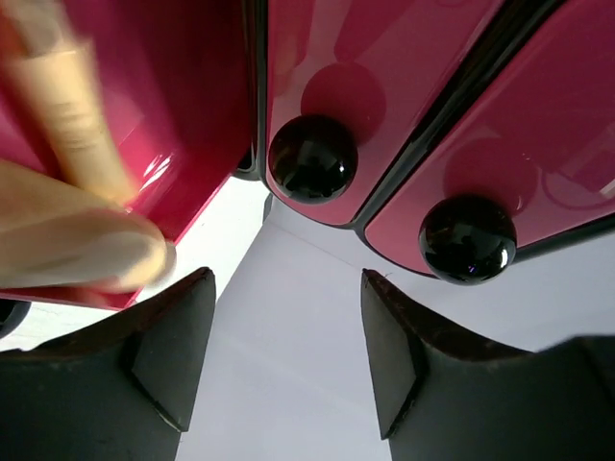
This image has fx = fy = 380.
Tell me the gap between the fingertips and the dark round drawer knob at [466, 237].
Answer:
67 mm
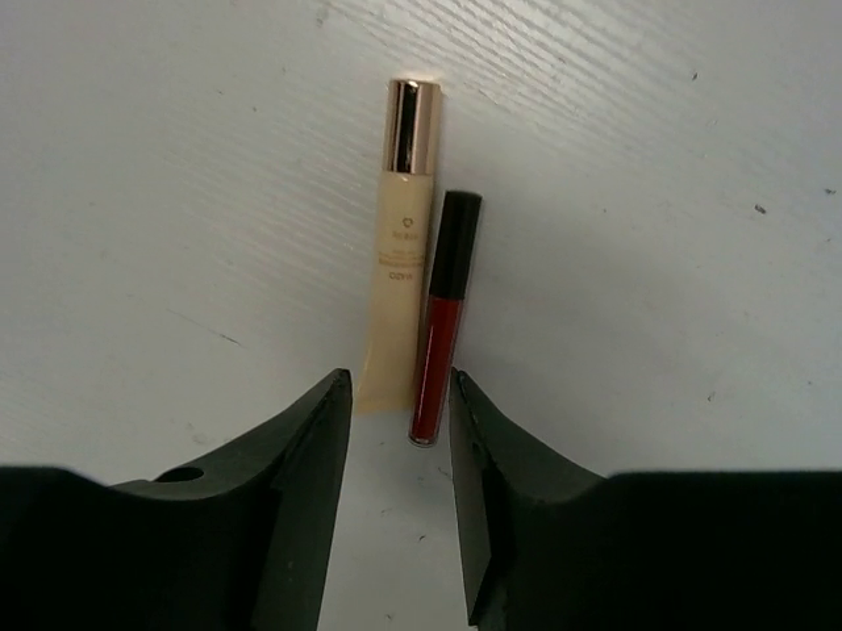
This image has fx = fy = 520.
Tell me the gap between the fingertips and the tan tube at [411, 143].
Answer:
79 mm
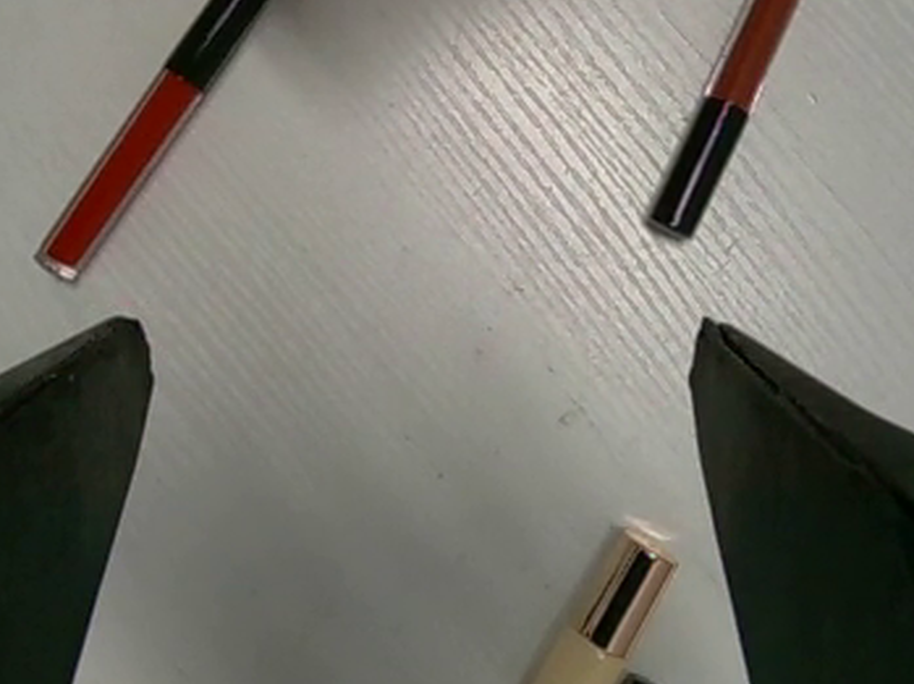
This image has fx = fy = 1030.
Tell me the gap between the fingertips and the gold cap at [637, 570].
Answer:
154 mm
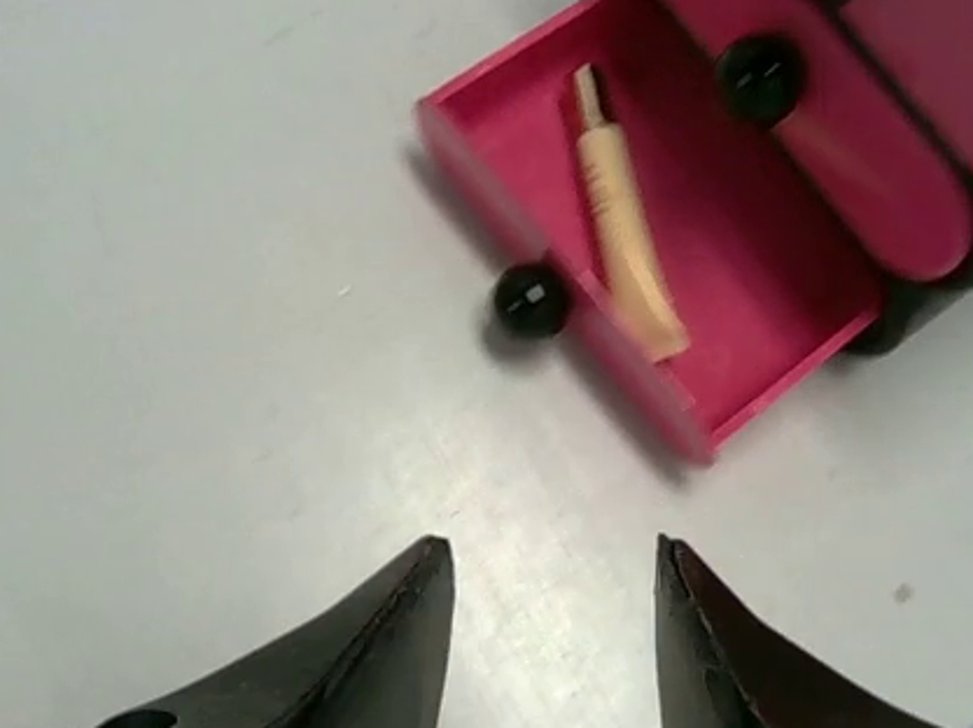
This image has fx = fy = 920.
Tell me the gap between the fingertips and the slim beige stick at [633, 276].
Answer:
223 mm
